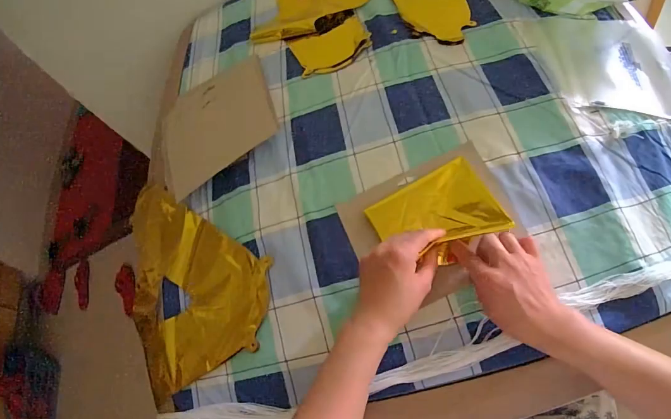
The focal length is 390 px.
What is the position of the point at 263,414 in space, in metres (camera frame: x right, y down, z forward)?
(-0.096, 0.237, 0.414)

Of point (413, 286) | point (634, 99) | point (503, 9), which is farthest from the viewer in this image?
point (503, 9)

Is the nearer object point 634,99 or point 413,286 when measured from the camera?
point 413,286

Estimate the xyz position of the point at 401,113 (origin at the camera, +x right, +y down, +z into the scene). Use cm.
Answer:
(8.6, -13.4, 52.3)

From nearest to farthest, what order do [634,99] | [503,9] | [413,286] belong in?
[413,286]
[634,99]
[503,9]

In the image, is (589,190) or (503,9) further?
(503,9)

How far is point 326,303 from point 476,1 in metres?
0.559

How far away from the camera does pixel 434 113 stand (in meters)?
0.509

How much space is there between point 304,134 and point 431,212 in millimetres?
223

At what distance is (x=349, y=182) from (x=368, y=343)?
223 millimetres

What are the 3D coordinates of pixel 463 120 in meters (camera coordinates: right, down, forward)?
(0.166, -0.122, 0.491)

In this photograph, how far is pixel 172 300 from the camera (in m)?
0.524

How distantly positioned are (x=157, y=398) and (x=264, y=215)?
314 mm

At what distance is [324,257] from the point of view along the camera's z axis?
1.560ft

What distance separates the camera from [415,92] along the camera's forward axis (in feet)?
1.743

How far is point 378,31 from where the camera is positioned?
60.4 cm

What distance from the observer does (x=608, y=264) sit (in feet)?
1.173

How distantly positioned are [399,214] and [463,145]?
0.407 ft

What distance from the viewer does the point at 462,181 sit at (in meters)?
0.449

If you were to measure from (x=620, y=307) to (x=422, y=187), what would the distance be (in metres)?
0.276

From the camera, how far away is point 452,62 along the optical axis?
1.753 ft

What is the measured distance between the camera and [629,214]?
1.217 ft
